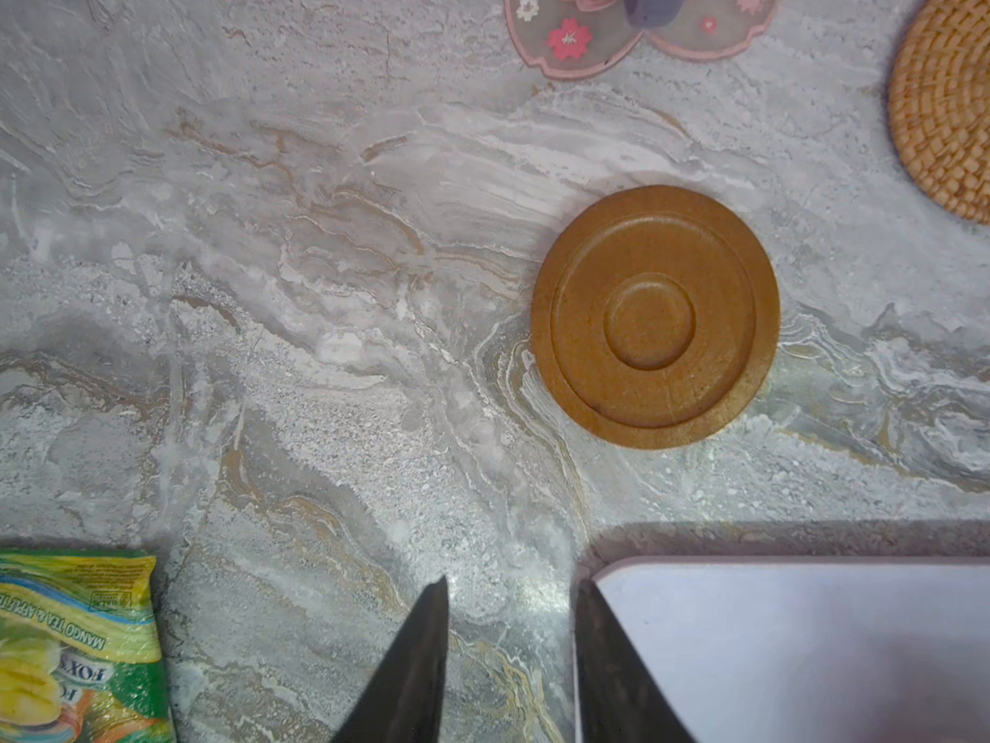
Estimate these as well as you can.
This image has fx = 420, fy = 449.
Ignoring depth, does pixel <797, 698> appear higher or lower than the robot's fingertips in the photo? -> lower
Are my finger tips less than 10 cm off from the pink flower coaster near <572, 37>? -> nope
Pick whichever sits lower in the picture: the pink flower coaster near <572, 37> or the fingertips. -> the fingertips
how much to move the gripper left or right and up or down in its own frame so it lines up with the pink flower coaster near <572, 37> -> right: 2.7 cm, up: 12.7 cm
